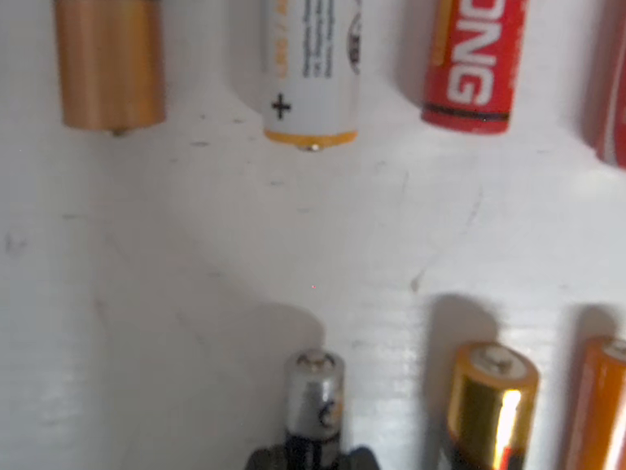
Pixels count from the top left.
Q1. Estimate the camera's range to pixel 256,436.
[a] 0.10 meters
[b] 0.01 meters
[c] 0.02 meters
[d] 0.05 meters
A1. a

Q2. How far off is pixel 439,431 from whoever took this picture?
[a] 0.11 meters
[b] 0.40 meters
[c] 0.21 meters
[d] 0.77 meters
A2. a

Q3. checking depth order, pixel 470,212 or pixel 273,53 nearer the camera?
[a] pixel 273,53
[b] pixel 470,212
A3. a

Q4. Tell me the distance between the camera and pixel 76,158.
[a] 0.08 meters
[b] 0.37 meters
[c] 0.17 meters
[d] 0.04 meters
A4. a

Q5. How far is pixel 4,451 to pixel 470,212?
[a] 0.03 meters
[b] 0.05 meters
[c] 0.09 meters
A5. c

Q6. does the camera sit more than 0.05 meters from pixel 4,451
[a] No
[b] Yes
A6. b

